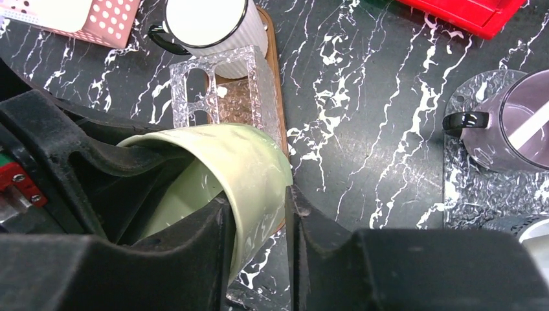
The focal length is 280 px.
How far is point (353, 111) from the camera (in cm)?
35.3
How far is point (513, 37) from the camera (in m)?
0.32
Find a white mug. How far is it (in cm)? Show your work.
Pixel: (212, 26)
Endpoints: (149, 28), (264, 28)
Apparent size = 264 - 149 = 115 px
Actual size ≈ 12.1 cm
Distance = focal length × actual size / apparent size = 280 × 12.1 / 115 = 29.5 cm
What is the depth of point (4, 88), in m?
0.09
